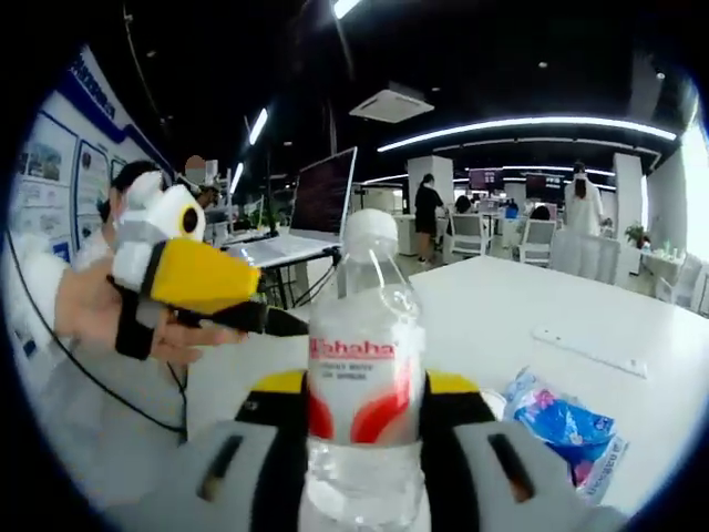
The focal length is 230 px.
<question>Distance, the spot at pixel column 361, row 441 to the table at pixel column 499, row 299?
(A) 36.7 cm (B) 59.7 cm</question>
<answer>(B) 59.7 cm</answer>
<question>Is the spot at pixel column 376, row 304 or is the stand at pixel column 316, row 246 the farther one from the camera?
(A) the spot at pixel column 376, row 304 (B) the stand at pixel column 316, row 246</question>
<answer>(B) the stand at pixel column 316, row 246</answer>
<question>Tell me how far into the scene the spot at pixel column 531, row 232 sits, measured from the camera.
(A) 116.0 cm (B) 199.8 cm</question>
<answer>(B) 199.8 cm</answer>
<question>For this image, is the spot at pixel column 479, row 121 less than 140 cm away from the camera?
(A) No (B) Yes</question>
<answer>(A) No</answer>
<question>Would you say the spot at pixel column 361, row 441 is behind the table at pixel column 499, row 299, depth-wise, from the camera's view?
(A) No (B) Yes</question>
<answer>(A) No</answer>
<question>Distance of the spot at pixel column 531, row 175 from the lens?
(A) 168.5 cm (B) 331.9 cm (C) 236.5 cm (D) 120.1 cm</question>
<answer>(C) 236.5 cm</answer>
